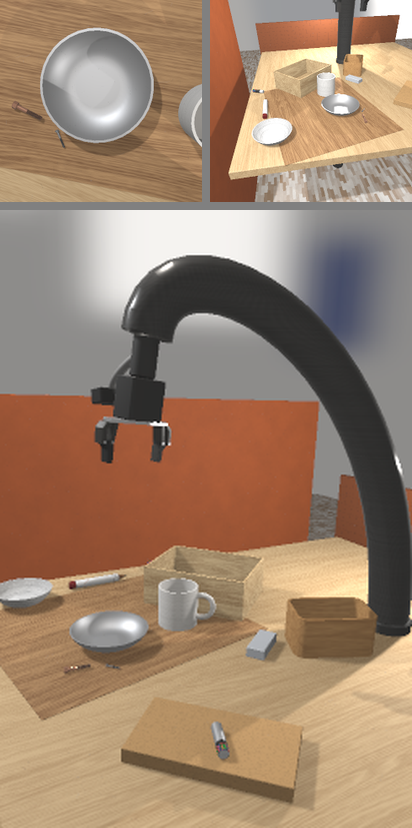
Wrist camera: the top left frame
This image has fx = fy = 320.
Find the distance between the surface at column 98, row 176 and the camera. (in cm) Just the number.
42.1
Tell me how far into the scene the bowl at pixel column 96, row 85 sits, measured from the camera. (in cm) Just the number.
40.7
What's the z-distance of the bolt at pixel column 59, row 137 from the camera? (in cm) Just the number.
41.5
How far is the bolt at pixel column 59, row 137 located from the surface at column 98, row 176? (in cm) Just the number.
7.4
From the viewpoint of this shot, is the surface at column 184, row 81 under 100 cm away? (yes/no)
Yes.
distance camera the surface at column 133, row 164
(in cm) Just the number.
41.6
